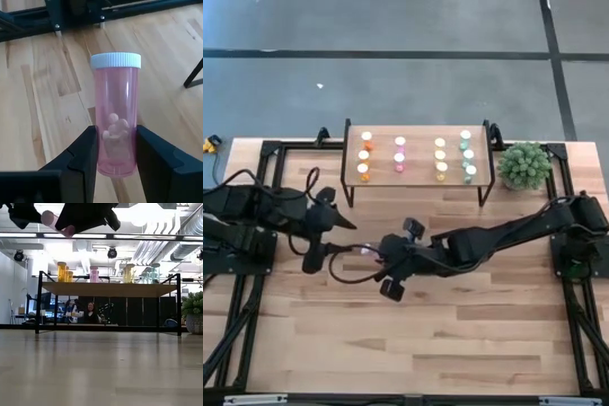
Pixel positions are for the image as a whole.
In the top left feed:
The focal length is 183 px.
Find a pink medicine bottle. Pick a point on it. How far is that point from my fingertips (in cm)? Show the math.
Where the fingertips would meet: at (116, 133), depth ≈ 10.9 cm
Pink medicine bottle: at (116, 113), depth ≈ 9.6 cm
Ahead = object depth - fingertip depth = 9.6 - 10.9 = -1.3 cm
Right of the fingertips ≈ -0.1 cm
Down from the fingertips ≈ -1.3 cm
Distance = √(ahead² + right² + down²) = √((-1.3)² + (-0.1)² + (-1.3)²) = 1.8 cm
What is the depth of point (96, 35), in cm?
42.6
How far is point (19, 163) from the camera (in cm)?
28.1
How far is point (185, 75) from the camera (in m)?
0.375
